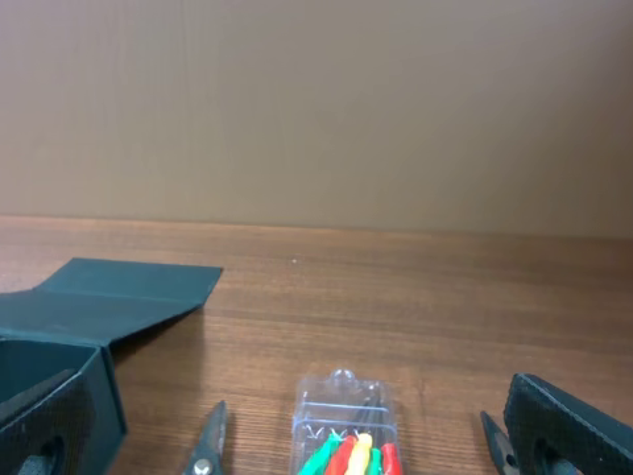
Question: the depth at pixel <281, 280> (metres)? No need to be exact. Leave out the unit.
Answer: 0.51

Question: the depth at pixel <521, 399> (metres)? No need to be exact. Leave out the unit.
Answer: 0.09

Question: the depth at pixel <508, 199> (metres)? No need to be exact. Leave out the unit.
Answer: 0.62

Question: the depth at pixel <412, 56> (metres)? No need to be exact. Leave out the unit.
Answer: 0.54

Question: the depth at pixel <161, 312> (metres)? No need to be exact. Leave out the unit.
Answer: 0.42

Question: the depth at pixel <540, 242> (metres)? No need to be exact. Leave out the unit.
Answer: 0.61

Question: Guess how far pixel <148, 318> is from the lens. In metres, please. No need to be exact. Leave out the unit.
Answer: 0.37

